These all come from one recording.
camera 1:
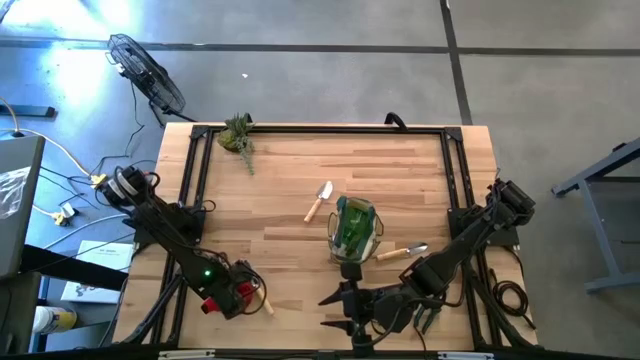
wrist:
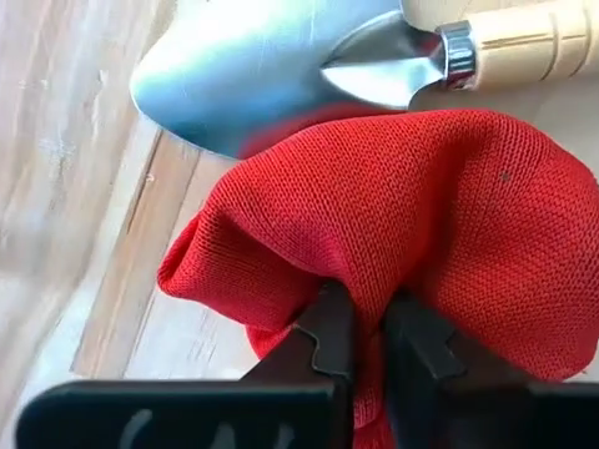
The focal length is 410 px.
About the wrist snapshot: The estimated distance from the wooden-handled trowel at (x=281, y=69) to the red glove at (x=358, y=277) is 2 inches.
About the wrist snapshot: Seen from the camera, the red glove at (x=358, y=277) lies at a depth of 3 inches.
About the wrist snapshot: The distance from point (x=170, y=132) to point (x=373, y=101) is 2 inches.
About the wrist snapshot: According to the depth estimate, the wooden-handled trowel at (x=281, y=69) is 4 inches from the camera.
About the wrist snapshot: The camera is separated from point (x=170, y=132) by 4 inches.
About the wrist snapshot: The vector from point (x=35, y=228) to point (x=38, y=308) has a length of 1 inch.
